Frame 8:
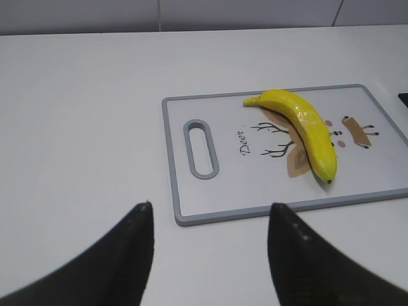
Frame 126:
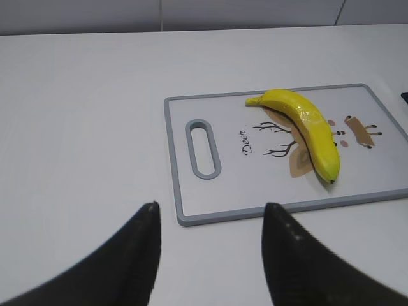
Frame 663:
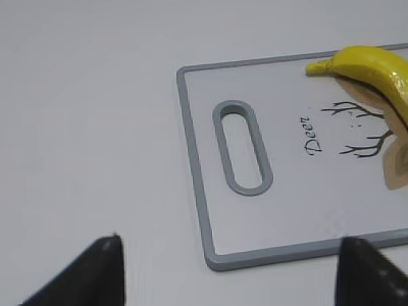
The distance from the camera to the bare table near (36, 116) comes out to 48.1 cm.
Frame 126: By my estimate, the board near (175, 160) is 42.8 cm from the camera.
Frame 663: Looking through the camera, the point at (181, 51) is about 53.7 cm away.
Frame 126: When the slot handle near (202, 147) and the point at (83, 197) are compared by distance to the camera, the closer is the point at (83, 197).
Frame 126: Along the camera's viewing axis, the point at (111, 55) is 59.3 cm out.
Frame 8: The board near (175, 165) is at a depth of 42.3 cm.
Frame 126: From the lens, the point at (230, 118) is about 48.5 cm away.
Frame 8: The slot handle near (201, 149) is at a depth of 44.9 cm.
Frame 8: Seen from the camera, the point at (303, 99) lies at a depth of 47.6 cm.
